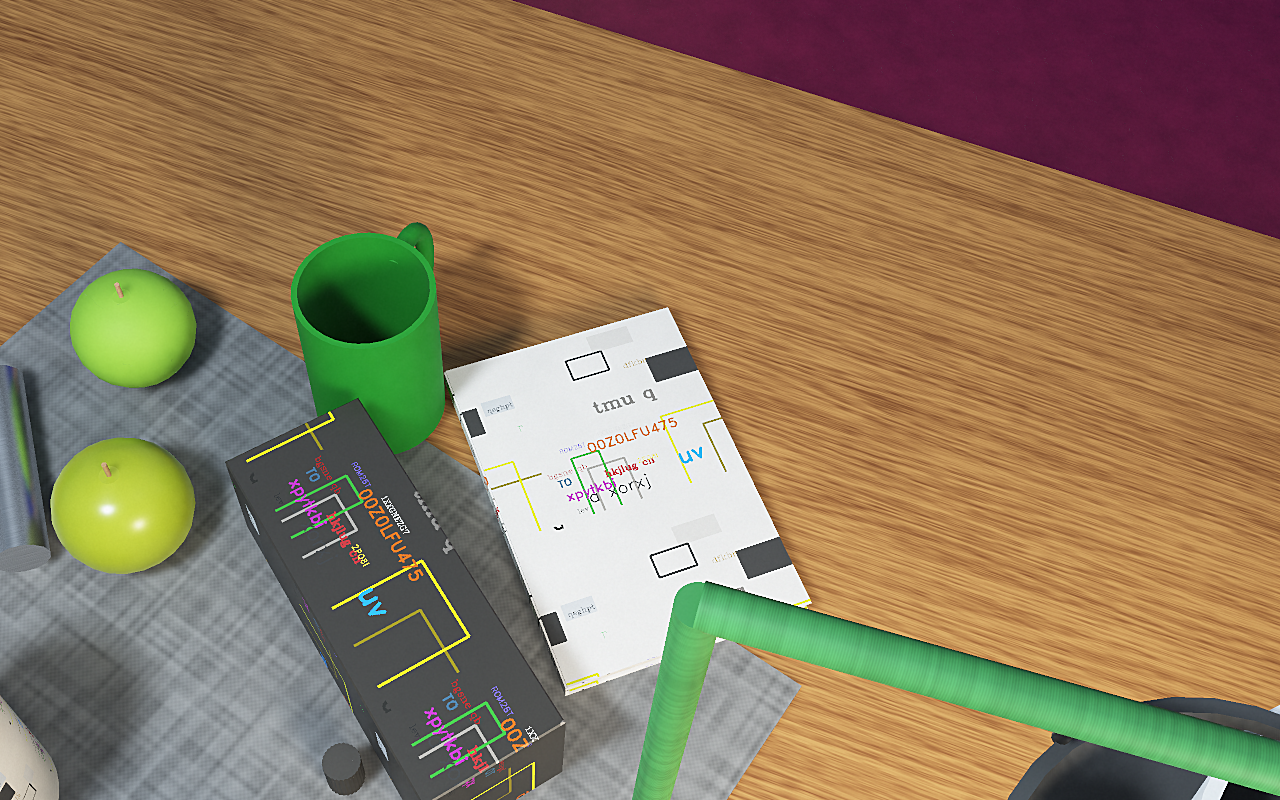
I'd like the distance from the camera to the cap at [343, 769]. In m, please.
I'd estimate 0.680m.

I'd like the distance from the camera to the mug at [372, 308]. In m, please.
I'd estimate 0.793m.

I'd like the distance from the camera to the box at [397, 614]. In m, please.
I'd estimate 0.672m.

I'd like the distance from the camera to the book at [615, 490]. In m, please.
I'd estimate 0.781m.

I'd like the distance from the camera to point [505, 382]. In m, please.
I'd estimate 0.812m.

